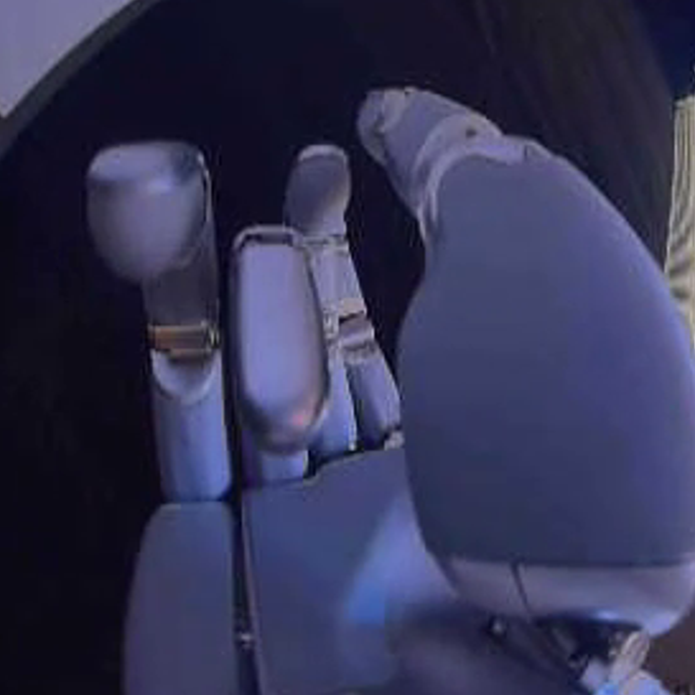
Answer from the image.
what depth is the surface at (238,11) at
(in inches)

about 7.8 inches

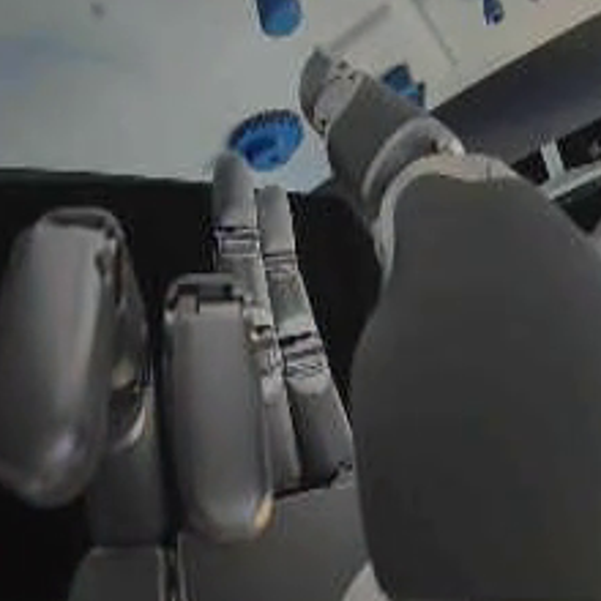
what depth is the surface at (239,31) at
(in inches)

about 6.7 inches

